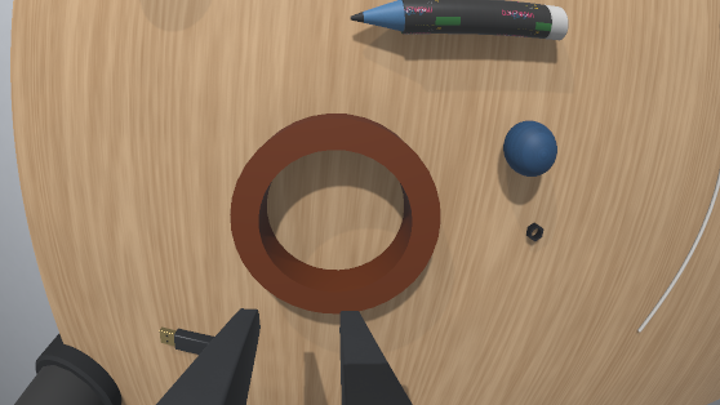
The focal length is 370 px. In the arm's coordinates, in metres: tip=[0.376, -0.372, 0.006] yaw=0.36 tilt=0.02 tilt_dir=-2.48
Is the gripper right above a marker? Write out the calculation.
Marker: at (469, 17)
Spot straight below the gripper: (313, 225)
Offset right in the image ≈ 0.073 m
Offset up in the image ≈ 0.115 m
Image right, in the arm's axes = (cos(yaw), sin(yaw)) = (cos(0.36), sin(0.36)) = (0.936, 0.352)
Image up, in the arm's axes = (-sin(yaw), cos(yaw)) = (-0.352, 0.936)
Move = offset right × image right + offset up × image up = 0.073 × (0.936, 0.352) + 0.115 × (-0.352, 0.936) = (0.028, 0.133) m
Goal = tip + move = (0.376, -0.372) + (0.028, 0.133) = (0.404, -0.239) m
Length of the move = √(0.028² + 0.133²) = 0.136 m
Lined up (within 0.02 m)? 0.136 ≥ 0.02, so no
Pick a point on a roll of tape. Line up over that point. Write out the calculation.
Roll of tape: at (334, 283)
Spot straight below the gripper: (313, 225)
Offset right in the image ≈ 0.012 m
Offset up in the image ≈ -0.028 m
Image right, in the arm's axes = (cos(yaw), sin(yaw)) = (cos(0.36), sin(0.36)) = (0.936, 0.352)
Image up, in the arm's axes = (-sin(yaw), cos(yaw)) = (-0.352, 0.936)
Move = offset right × image right + offset up × image up = 0.012 × (0.936, 0.352) + (-0.028) × (-0.352, 0.936) = (0.021, -0.022) m
Goal = tip + move = (0.376, -0.372) + (0.021, -0.022) = (0.397, -0.394) m
Length of the move = √(0.021² + (-0.022)²) = 0.030 m
Lined up already (within 0.02 m)? 0.030 ≥ 0.02, so no
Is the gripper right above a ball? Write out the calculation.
Ball: at (530, 148)
Spot straight below the gripper: (313, 225)
Offset right in the image ≈ 0.107 m
Offset up in the image ≈ 0.054 m
Image right, in the arm's axes = (cos(yaw), sin(yaw)) = (cos(0.36), sin(0.36)) = (0.936, 0.352)
Image up, in the arm's axes = (-sin(yaw), cos(yaw)) = (-0.352, 0.936)
Move = offset right × image right + offset up × image up = 0.107 × (0.936, 0.352) + 0.054 × (-0.352, 0.936) = (0.081, 0.088) m
Goal = tip + move = (0.376, -0.372) + (0.081, 0.088) = (0.457, -0.284) m
Length of the move = √(0.081² + 0.088²) = 0.120 m
Lined up (within 0.02 m)? 0.120 ≥ 0.02, so no
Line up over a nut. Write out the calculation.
Nut: at (530, 231)
Spot straight below the gripper: (313, 225)
Offset right in the image ≈ 0.131 m
Offset up in the image ≈ 0.001 m
Image right, in the arm's axes = (cos(yaw), sin(yaw)) = (cos(0.36), sin(0.36)) = (0.936, 0.352)
Image up, in the arm's axes = (-sin(yaw), cos(yaw)) = (-0.352, 0.936)
Move = offset right × image right + offset up × image up = 0.131 × (0.936, 0.352) + 0.001 × (-0.352, 0.936) = (0.122, 0.047) m
Goal = tip + move = (0.376, -0.372) + (0.122, 0.047) = (0.498, -0.325) m
Length of the move = √(0.122² + 0.047²) = 0.131 m
Lined up already (within 0.02 m)? 0.131 ≥ 0.02, so no
